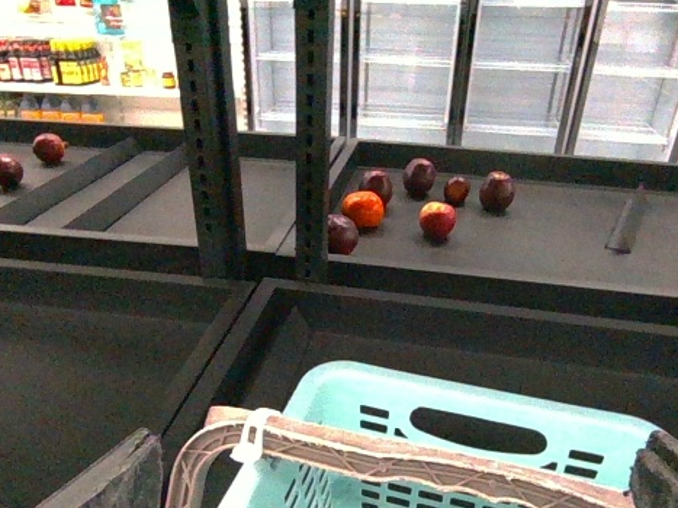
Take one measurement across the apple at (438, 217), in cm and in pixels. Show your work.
Physical span ≈ 8.2 cm
Endpoints: (438, 202), (438, 241)
Span in the image = 241 − 202 = 39 px
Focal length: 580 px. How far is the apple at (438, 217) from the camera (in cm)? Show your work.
Distance from the camera = focal length × physical span / span in the image = 580 × 8.2 / 39 = 121.9 cm
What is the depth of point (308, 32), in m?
0.68
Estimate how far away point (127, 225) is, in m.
1.26
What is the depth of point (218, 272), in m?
0.90
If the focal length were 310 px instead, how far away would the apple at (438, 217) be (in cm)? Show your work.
Distance from the camera = focal length × physical span / span in the image = 310 × 8.2 / 39 = 65.2 cm
